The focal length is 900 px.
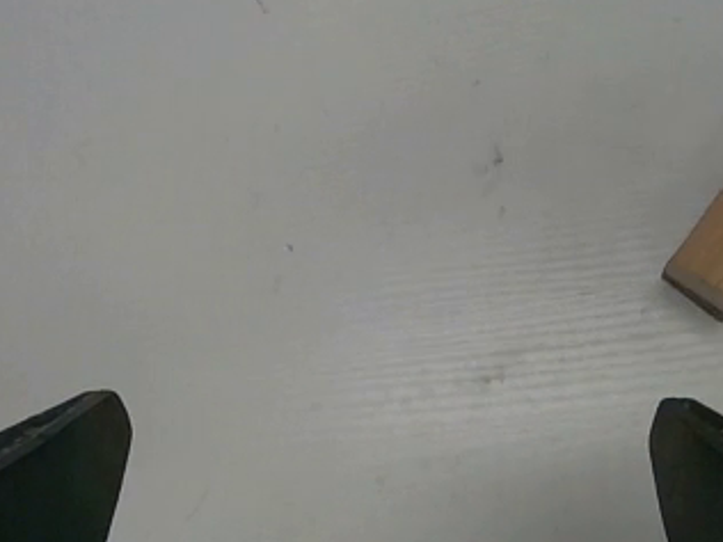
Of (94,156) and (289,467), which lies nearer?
(289,467)

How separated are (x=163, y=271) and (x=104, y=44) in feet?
0.37

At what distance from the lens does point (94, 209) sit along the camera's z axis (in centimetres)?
41.8

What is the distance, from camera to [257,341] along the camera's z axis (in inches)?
15.23

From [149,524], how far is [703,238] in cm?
25.6

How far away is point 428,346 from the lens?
36.6cm

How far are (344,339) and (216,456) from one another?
7.5cm

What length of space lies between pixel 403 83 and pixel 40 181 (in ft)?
0.58

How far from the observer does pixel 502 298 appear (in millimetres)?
361

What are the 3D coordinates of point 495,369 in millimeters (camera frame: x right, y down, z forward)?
(54, 40, 358)

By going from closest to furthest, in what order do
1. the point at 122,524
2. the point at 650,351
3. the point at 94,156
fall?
1. the point at 650,351
2. the point at 122,524
3. the point at 94,156

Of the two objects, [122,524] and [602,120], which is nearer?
[602,120]

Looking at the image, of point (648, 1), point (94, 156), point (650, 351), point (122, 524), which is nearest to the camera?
point (650, 351)

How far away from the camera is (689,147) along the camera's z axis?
351mm

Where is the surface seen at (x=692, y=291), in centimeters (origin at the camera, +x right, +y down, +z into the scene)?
(11.9, 0.7, 31.4)

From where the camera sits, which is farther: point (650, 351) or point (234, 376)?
point (234, 376)

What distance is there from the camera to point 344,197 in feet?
1.27

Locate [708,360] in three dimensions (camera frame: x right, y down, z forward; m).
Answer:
(0.134, 0.035, 0.336)

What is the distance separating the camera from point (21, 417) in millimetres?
411

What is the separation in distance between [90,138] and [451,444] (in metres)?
0.22

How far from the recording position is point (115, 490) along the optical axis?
15.0 cm

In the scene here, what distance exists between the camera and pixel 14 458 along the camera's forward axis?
114mm

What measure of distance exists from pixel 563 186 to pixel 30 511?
283 mm
